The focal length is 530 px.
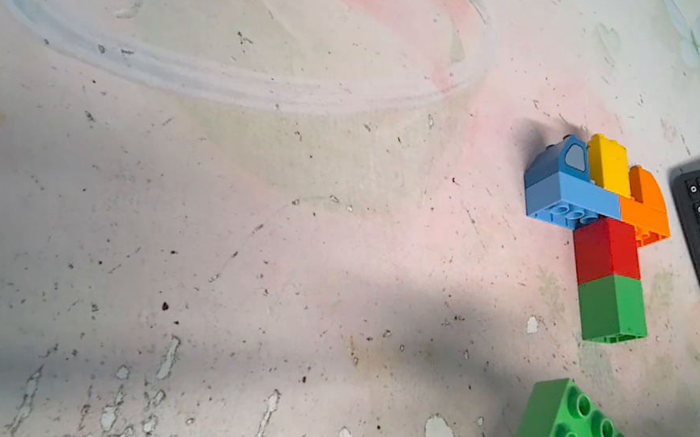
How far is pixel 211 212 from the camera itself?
0.834 ft

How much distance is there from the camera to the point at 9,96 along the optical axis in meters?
0.235

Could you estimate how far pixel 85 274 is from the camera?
8.90 inches

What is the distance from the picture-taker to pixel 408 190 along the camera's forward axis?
30.8 cm

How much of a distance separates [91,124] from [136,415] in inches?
4.29

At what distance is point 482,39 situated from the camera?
1.238 feet

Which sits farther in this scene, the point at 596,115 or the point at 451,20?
the point at 596,115

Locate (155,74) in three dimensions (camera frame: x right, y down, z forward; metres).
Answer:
(-0.080, -0.056, 0.262)

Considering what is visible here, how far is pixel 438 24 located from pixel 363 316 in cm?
19.4

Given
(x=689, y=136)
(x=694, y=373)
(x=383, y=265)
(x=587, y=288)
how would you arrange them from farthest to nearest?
1. (x=689, y=136)
2. (x=694, y=373)
3. (x=587, y=288)
4. (x=383, y=265)

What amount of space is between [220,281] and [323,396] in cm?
6.6

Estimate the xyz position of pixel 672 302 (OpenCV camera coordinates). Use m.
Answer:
(0.275, 0.067, 0.407)

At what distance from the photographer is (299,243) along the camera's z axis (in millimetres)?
268

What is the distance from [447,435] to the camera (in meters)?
0.273

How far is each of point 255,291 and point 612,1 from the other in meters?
0.435

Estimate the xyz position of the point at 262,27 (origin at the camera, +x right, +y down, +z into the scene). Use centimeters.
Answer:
(-4.0, -8.8, 29.4)

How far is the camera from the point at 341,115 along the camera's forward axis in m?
0.302

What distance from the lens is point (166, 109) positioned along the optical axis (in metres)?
0.259

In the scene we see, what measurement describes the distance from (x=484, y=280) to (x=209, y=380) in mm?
164

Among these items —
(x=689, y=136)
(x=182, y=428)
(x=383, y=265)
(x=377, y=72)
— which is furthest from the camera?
(x=689, y=136)

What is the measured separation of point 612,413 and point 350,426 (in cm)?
20.2

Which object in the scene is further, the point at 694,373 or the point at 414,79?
the point at 694,373
